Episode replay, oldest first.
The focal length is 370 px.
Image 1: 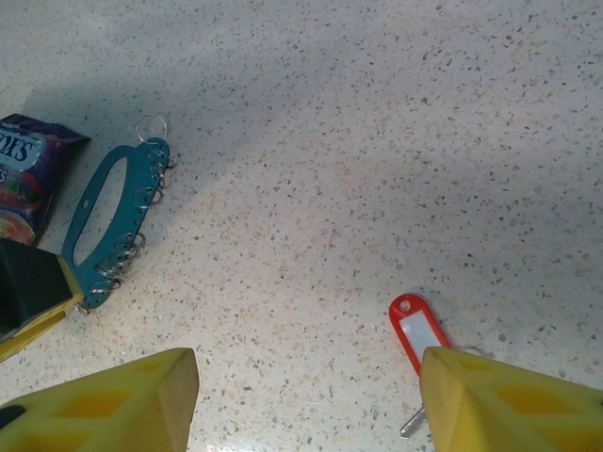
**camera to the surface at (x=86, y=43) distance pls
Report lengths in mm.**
About 387 millimetres.

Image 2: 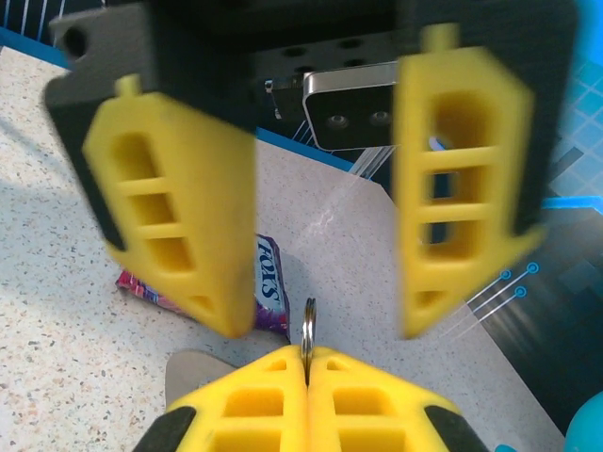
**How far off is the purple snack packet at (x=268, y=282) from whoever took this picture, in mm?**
About 359 millimetres.

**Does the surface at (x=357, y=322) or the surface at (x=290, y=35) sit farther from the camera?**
The surface at (x=357, y=322).

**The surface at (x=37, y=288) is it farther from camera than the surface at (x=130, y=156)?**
Yes.

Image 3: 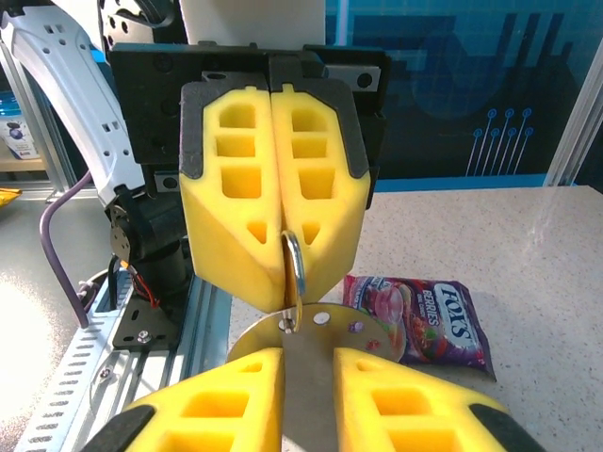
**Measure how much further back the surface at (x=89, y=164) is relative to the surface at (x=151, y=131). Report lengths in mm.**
About 243 millimetres.

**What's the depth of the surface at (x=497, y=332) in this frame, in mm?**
About 424 millimetres.

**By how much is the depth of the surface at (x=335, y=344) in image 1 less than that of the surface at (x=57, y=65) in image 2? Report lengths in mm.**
290 millimetres.

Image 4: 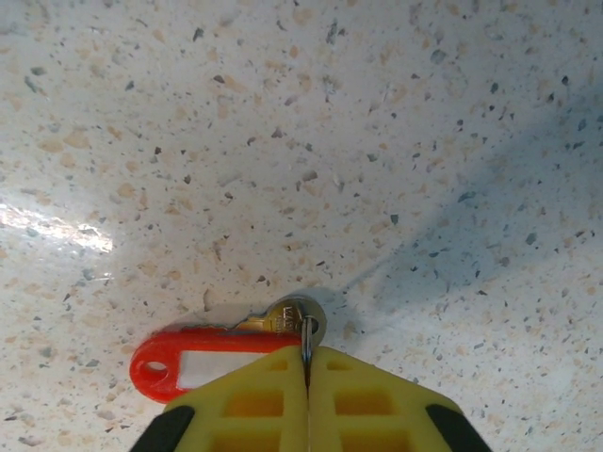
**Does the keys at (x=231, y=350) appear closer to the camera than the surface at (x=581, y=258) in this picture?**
Yes.

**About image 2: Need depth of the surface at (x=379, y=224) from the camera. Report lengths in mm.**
About 693 millimetres.

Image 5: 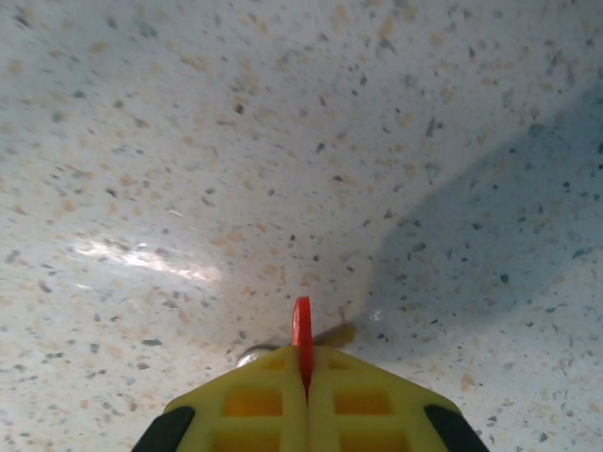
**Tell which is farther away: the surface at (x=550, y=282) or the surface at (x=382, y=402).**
The surface at (x=550, y=282).

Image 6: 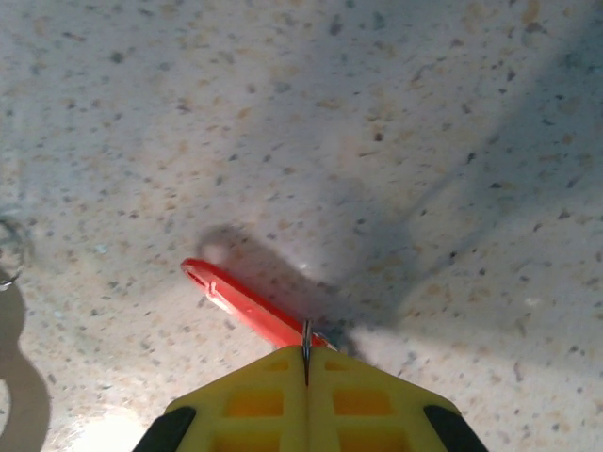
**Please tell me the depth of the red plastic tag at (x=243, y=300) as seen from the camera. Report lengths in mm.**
About 109 millimetres.

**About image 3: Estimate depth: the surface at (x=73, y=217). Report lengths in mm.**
About 626 millimetres.

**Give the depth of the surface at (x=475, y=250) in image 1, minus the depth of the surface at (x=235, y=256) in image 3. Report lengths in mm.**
107 millimetres.

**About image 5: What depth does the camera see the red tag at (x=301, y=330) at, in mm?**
About 93 millimetres.

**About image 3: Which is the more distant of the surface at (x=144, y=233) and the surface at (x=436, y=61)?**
The surface at (x=436, y=61).

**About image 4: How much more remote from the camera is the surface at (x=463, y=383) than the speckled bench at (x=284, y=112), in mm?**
About 43 millimetres.

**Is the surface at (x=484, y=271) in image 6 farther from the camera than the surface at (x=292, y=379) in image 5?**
Yes.

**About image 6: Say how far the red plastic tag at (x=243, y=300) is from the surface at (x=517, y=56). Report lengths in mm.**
About 91 millimetres.

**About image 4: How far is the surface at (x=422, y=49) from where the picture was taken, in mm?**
About 83 millimetres.

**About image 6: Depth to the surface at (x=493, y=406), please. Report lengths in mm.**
About 104 millimetres.

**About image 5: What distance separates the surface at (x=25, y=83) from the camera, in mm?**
About 90 millimetres.

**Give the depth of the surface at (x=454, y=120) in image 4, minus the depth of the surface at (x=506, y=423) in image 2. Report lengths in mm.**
-373 millimetres.

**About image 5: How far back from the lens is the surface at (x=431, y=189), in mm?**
About 95 millimetres.

